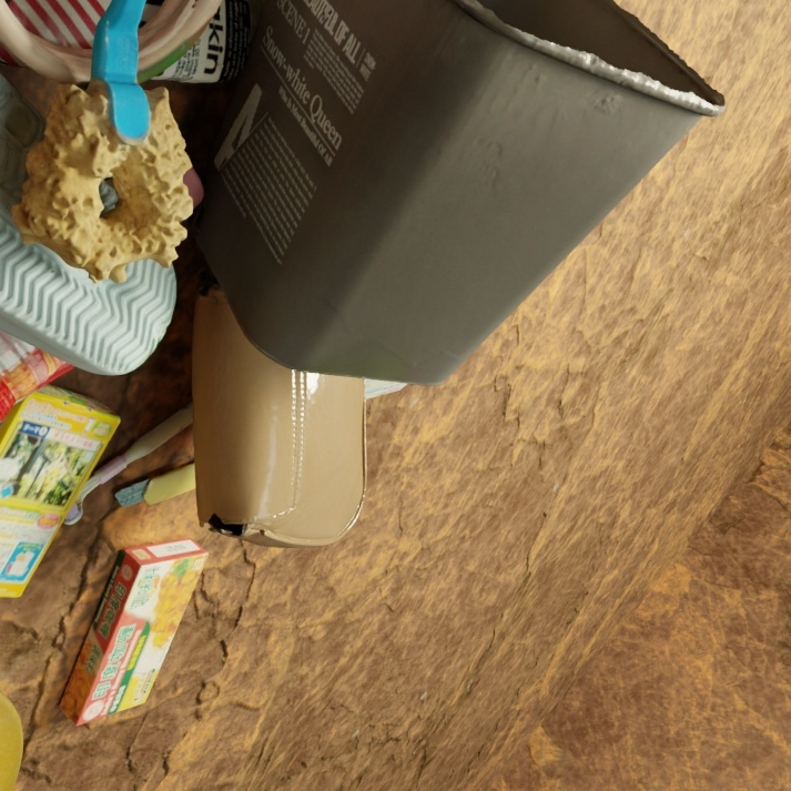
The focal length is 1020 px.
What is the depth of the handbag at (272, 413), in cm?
69.4
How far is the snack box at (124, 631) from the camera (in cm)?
81.8
